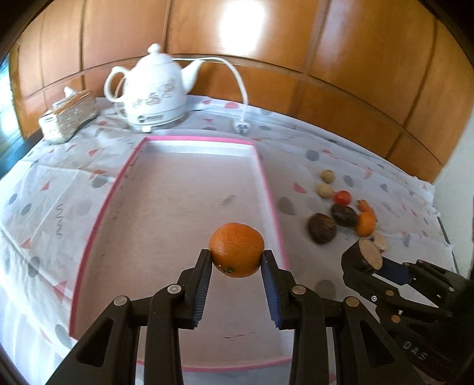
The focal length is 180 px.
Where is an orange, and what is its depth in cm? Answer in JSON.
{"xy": [236, 245], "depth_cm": 11.7}
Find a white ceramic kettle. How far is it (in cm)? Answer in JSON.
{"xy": [157, 86], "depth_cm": 27.5}
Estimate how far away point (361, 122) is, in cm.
40.5
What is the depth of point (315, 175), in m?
0.318
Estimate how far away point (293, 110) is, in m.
0.436
